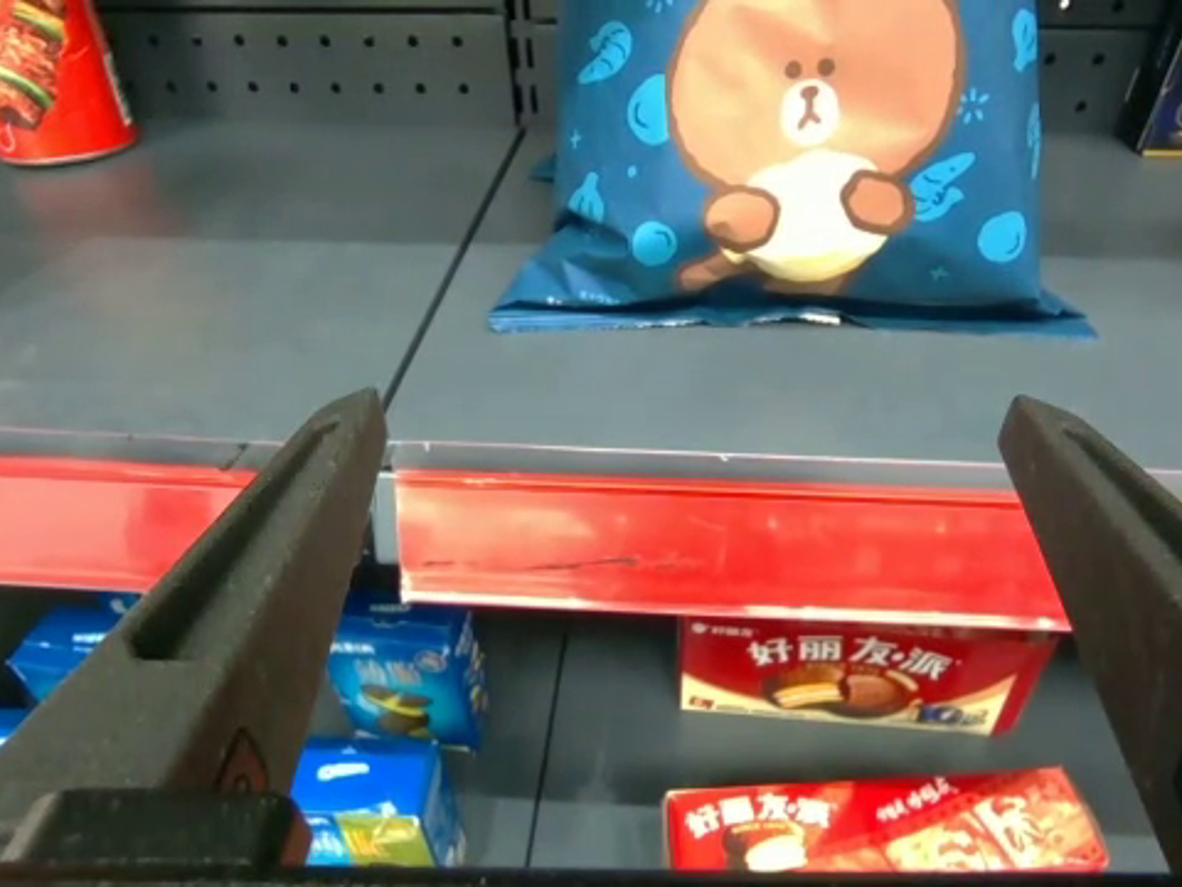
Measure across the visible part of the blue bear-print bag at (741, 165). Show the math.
True size ≈ 16.0 cm
Edges: (558, 165), (1038, 167)
Apparent size = √((1038 - 558)² + (167 - 165)²) = 480 px
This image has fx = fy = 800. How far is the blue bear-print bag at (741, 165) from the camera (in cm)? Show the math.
Distance from the camera = focal length × true size / apparent size = 800 × 16.0 / 480 = 26.7 cm
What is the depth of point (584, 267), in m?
0.274
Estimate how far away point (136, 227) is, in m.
0.350
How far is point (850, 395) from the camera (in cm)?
25.9
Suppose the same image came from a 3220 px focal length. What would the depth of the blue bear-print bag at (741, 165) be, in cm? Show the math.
Distance from the camera = focal length × true size / apparent size = 3220 × 16.0 / 480 = 107.3 cm
